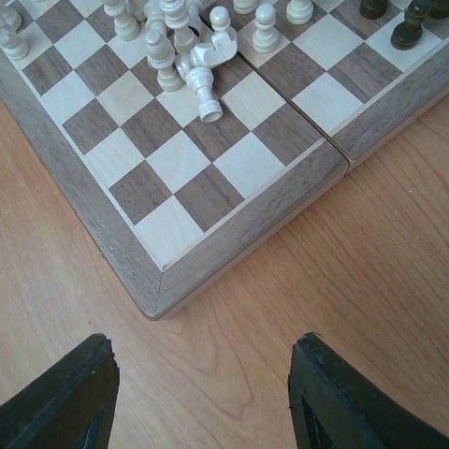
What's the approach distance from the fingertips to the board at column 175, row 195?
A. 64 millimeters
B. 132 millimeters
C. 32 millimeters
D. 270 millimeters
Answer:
B
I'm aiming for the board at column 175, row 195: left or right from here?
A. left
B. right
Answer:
A
